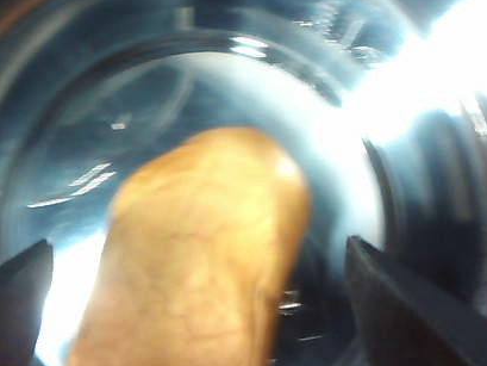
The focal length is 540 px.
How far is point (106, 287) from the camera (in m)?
0.118
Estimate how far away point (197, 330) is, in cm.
11.4
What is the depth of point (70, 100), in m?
0.193
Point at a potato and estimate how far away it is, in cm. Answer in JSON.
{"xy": [174, 340], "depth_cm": 11.4}
